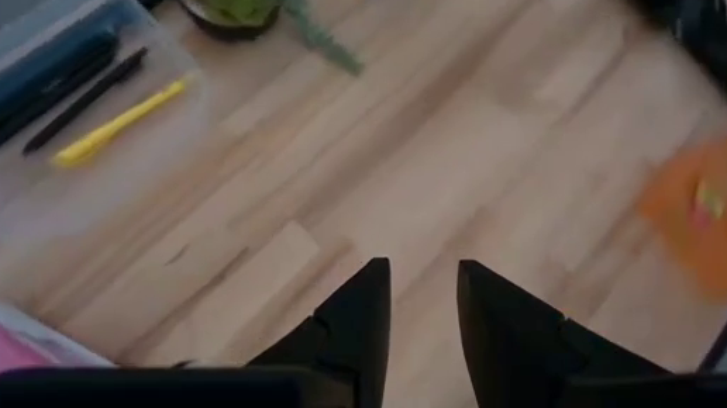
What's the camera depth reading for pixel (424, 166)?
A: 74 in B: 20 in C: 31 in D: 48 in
B: 20 in

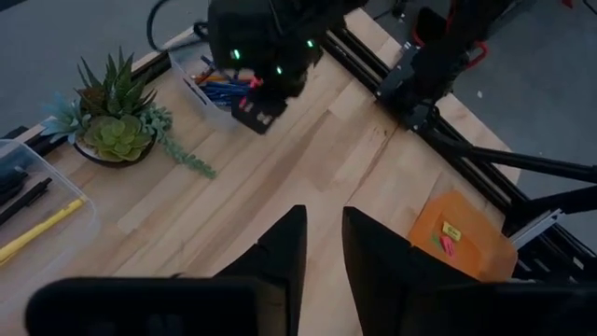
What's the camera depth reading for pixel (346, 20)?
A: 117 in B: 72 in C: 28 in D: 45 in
C: 28 in

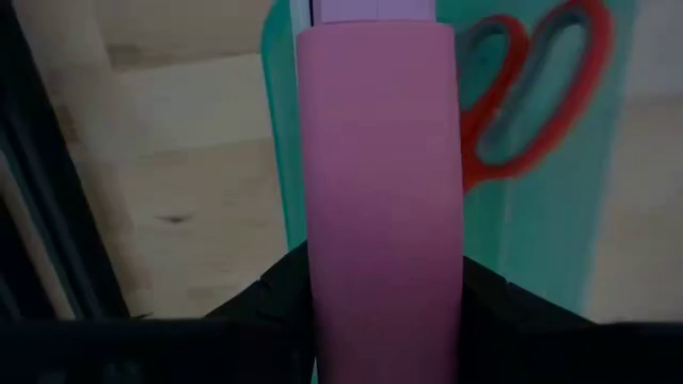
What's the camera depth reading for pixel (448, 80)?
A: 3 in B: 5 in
A: 3 in

